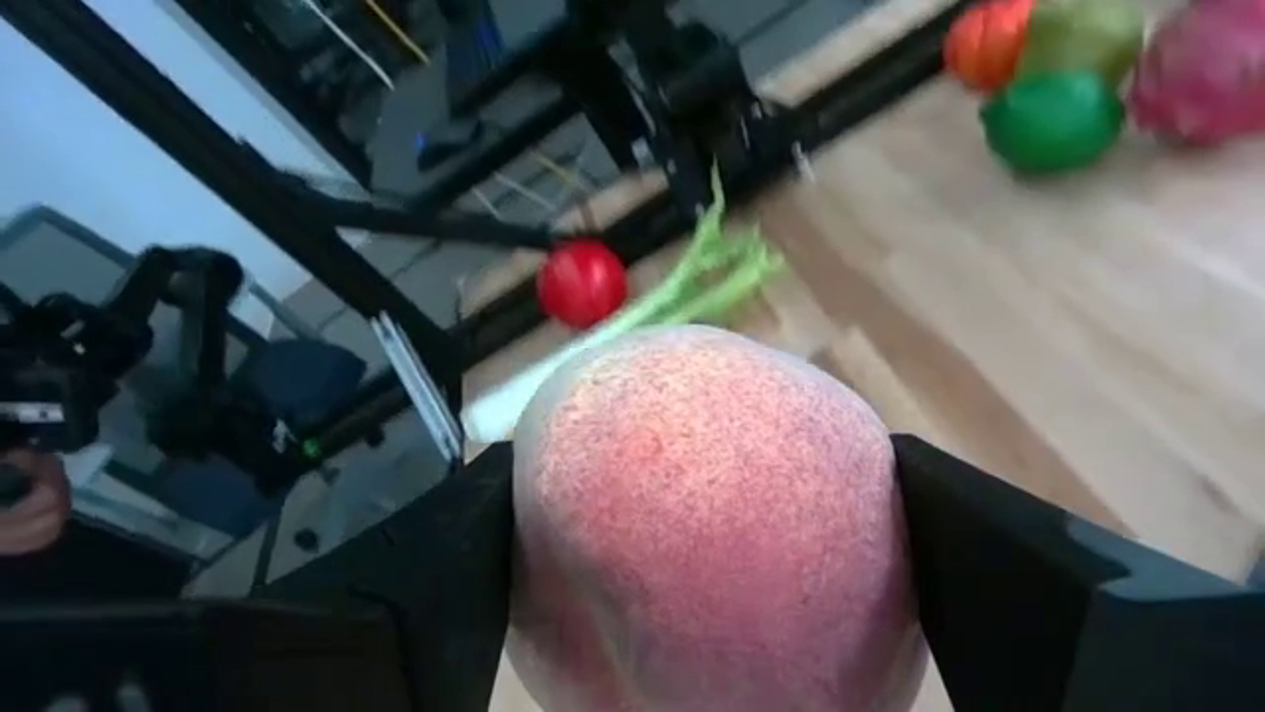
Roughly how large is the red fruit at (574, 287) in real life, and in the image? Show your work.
Physical size ~ 8.1 cm
Edges: (543, 309), (617, 259)
Size in pixels = sqrt((617 - 543)**2 + (309 - 259)**2) = 89 px
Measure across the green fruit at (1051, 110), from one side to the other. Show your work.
Physical size ~ 6.6 cm
Edges: (1045, 73), (1062, 170)
Size in pixels = sqrt((1062 - 1045)**2 + (170 - 73)**2) = 98 px
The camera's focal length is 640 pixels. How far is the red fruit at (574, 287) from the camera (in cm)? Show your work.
Depth = focal length * physical size / size in pixels = 640 * 8.1 / 89 = 58.2 cm
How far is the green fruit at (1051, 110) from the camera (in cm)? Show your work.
Depth = focal length * physical size / size in pixels = 640 * 6.6 / 98 = 43.1 cm
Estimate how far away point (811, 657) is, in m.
0.080
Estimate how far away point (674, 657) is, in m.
0.080
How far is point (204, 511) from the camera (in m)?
1.391
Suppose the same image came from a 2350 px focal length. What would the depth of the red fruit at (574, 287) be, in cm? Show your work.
Depth = focal length * physical size / size in pixels = 2350 * 8.1 / 89 = 213.9 cm
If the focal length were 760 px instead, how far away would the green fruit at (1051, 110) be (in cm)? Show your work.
Depth = focal length * physical size / size in pixels = 760 * 6.6 / 98 = 51.2 cm
